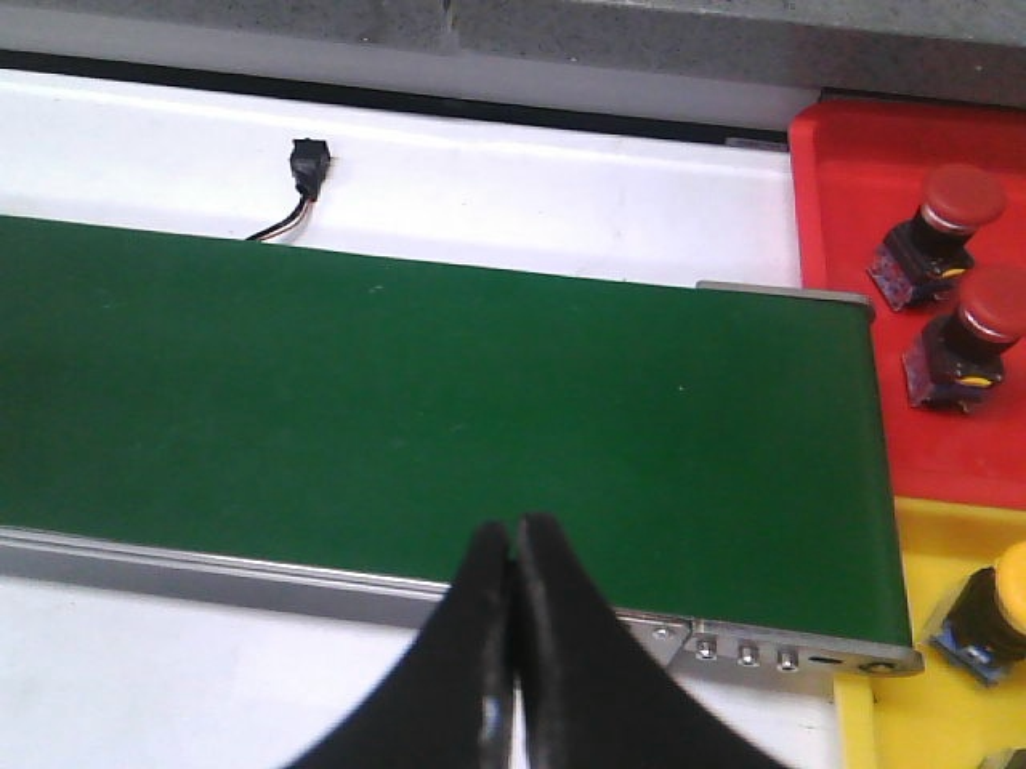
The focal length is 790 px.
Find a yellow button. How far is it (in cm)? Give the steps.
Pixel: (1010, 567)
Endpoints: (1010, 548), (1010, 624)
Span in pixels = 624 - 548 = 76 px
Real span ≈ 2.6 cm
Depth = focal length * real span / span in pixels = 790 * 2.6 / 76 = 27.0 cm
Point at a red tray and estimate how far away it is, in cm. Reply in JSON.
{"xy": [863, 156], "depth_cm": 48.2}
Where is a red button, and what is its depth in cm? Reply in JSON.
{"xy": [964, 193], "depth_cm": 37.3}
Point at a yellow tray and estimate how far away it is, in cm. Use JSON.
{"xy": [935, 720], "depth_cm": 32.4}
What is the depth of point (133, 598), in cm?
35.2
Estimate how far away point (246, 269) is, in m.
0.360
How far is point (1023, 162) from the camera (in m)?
0.472
